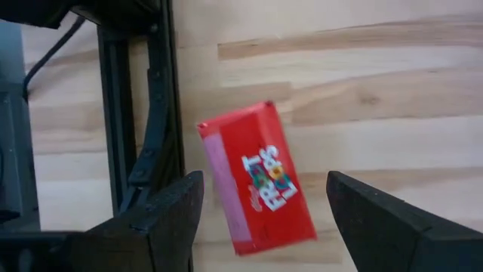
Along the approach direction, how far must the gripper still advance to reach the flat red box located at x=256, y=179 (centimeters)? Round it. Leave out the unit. 4
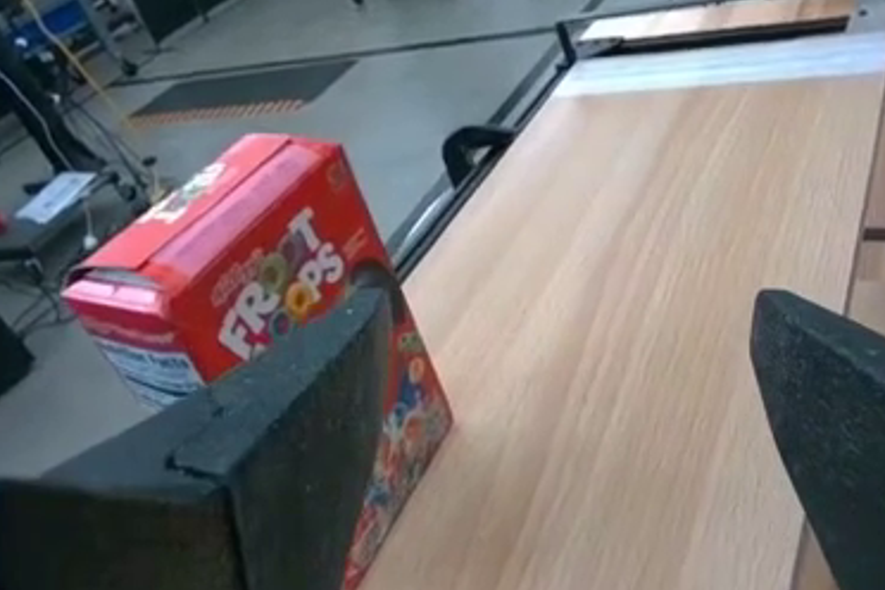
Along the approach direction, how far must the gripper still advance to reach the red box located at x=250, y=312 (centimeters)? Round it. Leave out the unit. 8
